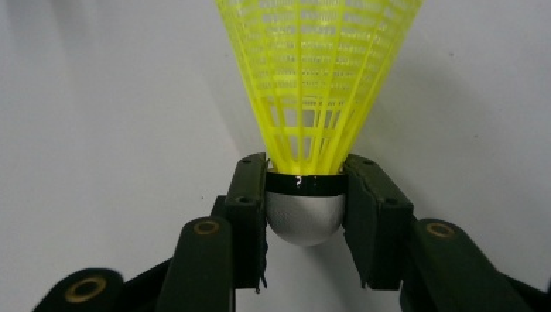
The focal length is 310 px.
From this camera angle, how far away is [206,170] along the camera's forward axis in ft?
0.465

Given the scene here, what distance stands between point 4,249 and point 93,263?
0.178 ft

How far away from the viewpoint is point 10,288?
0.480 feet

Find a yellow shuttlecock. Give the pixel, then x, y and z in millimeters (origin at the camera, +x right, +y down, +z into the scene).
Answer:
(318,71), at (10, -19, 69)

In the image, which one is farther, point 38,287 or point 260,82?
point 38,287

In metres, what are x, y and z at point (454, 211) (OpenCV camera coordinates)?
(0.067, 0.021, 0.115)

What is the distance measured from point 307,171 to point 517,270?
86 mm

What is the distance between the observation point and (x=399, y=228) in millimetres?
68

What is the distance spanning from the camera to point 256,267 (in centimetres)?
7.3

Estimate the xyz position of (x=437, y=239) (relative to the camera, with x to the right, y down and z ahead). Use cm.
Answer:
(3.3, 1.7, 6.3)

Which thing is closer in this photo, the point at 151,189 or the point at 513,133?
the point at 513,133

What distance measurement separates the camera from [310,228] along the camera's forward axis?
0.285 feet

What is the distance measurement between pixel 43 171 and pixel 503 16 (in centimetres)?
23.6

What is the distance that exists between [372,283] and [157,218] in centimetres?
10.3

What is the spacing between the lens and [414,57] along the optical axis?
13.6 cm

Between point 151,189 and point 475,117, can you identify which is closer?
point 475,117

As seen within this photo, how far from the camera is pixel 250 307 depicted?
12.1 centimetres

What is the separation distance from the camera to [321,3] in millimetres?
64
